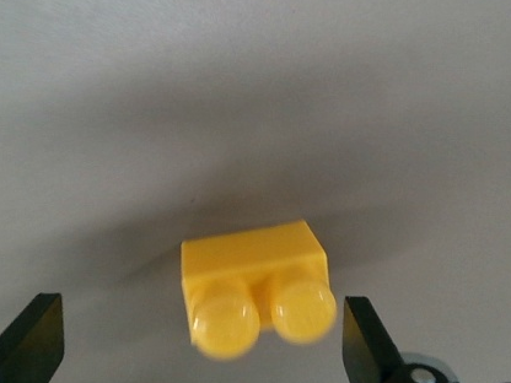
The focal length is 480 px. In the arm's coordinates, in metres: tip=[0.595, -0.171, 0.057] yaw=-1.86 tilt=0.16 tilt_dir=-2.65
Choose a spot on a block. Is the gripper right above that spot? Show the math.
Block: at (251, 281)
Going straight down, the gripper lands at: (197, 226)
Gap right in the image ≈ 0.021 m
Gap up in the image ≈ -0.010 m
Image right, in the arm's axes = (cos(yaw), sin(yaw)) = (cos(-1.86), sin(-1.86)) = (-0.285, -0.958)
Image up, in the arm's axes = (-sin(yaw), cos(yaw)) = (0.958, -0.285)
Move = gap right · image right + gap up · image up = 0.021 · (-0.285, -0.958) + (-0.010) · (0.958, -0.285) = (-0.016, -0.017) m
Target = tip + move = (0.595, -0.171) + (-0.016, -0.017) = (0.579, -0.188) m
Length of the move = √((-0.016)² + (-0.017)²) = 0.023 m
Lined up (within 0.02 m)? 0.023 ≥ 0.02, so no
